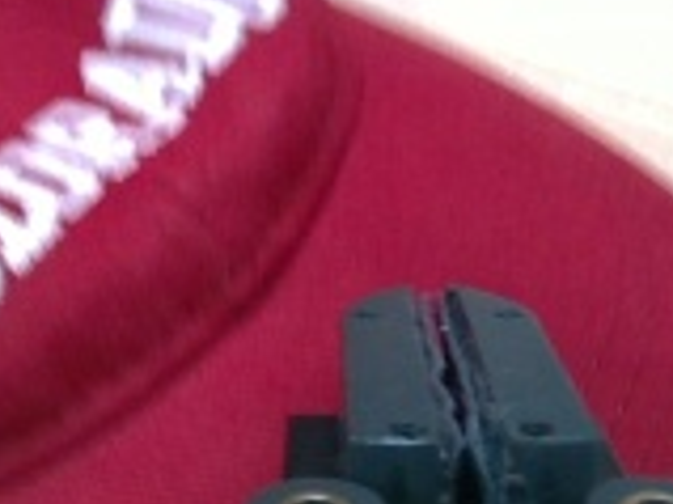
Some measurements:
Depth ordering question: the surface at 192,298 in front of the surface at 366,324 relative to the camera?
no
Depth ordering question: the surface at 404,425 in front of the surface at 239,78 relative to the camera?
yes
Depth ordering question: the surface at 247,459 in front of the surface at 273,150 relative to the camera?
yes
